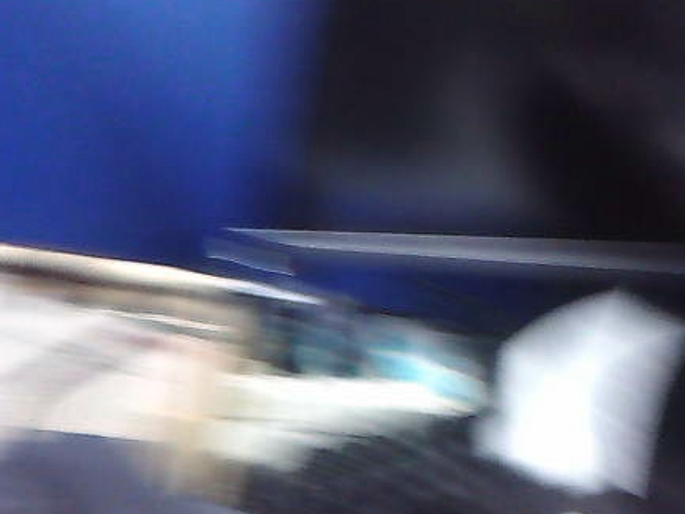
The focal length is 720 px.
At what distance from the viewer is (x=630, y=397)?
434 millimetres

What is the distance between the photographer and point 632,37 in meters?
0.44

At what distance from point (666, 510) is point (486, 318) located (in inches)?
11.12

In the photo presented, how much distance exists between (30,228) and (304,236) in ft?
0.79

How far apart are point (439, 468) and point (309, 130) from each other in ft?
0.72

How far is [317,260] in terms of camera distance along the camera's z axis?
468 millimetres

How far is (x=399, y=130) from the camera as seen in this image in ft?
1.45

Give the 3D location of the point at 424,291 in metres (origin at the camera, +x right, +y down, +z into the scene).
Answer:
(0.070, 0.030, 0.613)

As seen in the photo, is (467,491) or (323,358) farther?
(323,358)

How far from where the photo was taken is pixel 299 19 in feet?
1.33

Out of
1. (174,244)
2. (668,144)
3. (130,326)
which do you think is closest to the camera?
(130,326)

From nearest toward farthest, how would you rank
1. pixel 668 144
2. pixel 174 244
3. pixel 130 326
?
pixel 130 326 → pixel 668 144 → pixel 174 244

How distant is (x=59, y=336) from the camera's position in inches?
15.44

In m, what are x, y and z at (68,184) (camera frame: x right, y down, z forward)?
(-0.211, -0.056, 0.550)

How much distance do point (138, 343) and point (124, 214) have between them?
0.20 meters

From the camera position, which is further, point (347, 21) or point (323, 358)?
point (323, 358)

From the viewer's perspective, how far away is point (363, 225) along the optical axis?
0.47 metres

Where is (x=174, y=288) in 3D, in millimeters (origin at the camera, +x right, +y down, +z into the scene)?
(-91, 17, 387)

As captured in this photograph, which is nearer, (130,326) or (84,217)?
(130,326)

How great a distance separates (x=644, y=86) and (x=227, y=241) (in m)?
0.33

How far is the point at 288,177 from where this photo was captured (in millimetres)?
444

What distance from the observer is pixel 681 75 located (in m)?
0.46

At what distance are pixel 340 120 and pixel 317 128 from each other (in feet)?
0.05
